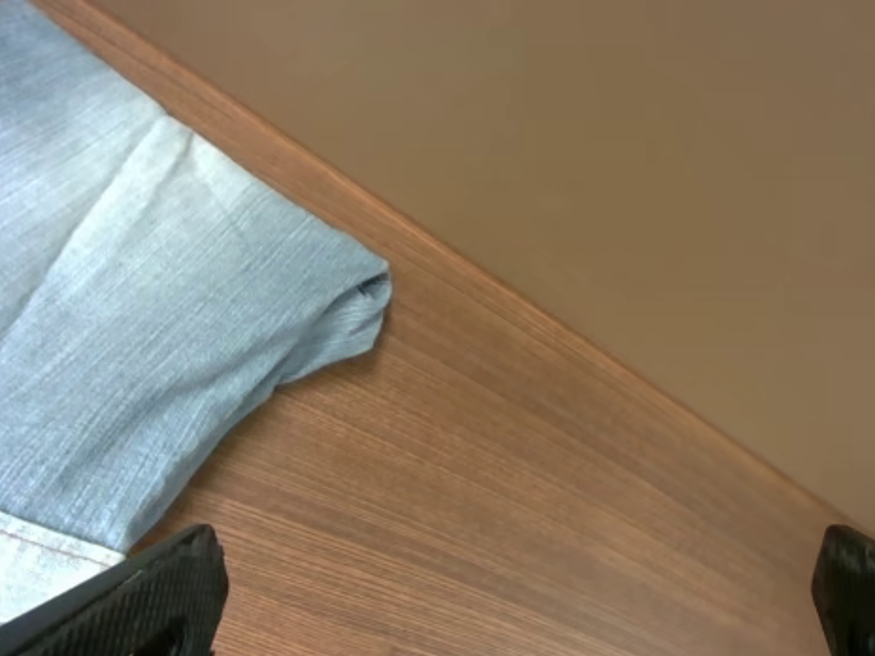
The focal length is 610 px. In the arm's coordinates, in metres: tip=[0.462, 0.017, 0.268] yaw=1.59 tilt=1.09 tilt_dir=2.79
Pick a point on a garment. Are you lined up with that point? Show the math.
Garment: pixel (140, 291)
Spot straight below the gripper: (197, 640)
Offset right in the image ≈ -0.072 m
Offset up in the image ≈ 0.156 m
Image right, in the arm's axes = (cos(yaw), sin(yaw)) = (cos(1.59), sin(1.59)) = (-0.019, 1.000)
Image up, in the arm's axes = (-sin(yaw), cos(yaw)) = (-1.000, -0.019)
Move = offset right × image right + offset up × image up = -0.072 × (-0.019, 1.000) + 0.156 × (-1.000, -0.019) = (-0.155, -0.075) m
Target = tip + move = (0.462, 0.017) + (-0.155, -0.075) = (0.307, -0.058) m
Length of the move = √((-0.155)² + (-0.075)²) = 0.172 m
Lined up (within 0.02 m)? 0.172 ≥ 0.02, so no
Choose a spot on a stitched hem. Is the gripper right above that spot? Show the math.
Stitched hem: pixel (2, 564)
Spot straight below the gripper: (197, 640)
Offset right in the image ≈ -0.082 m
Offset up in the image ≈ 0.021 m
Image right, in the arm's axes = (cos(yaw), sin(yaw)) = (cos(1.59), sin(1.59)) = (-0.019, 1.000)
Image up, in the arm's axes = (-sin(yaw), cos(yaw)) = (-1.000, -0.019)
Move = offset right × image right + offset up × image up = -0.082 × (-0.019, 1.000) + 0.021 × (-1.000, -0.019) = (-0.019, -0.082) m
Target = tip + move = (0.462, 0.017) + (-0.019, -0.082) = (0.443, -0.065) m
Length of the move = √((-0.019)² + (-0.082)²) = 0.084 m
Lined up (within 0.02 m)? 0.084 ≥ 0.02, so no
